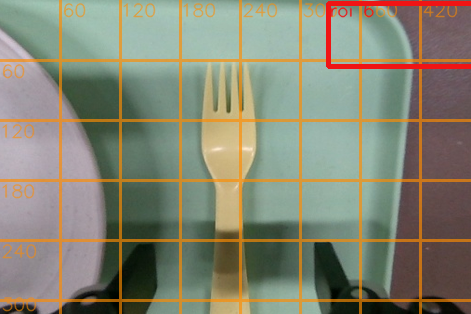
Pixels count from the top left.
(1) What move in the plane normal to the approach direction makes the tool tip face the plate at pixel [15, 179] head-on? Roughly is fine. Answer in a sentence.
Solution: In the plane at right angles to the fingers, the tool must move to align with the plate at pixel [15, 179] by 11 cm left and 3 cm up.
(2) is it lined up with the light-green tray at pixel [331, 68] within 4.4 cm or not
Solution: No.
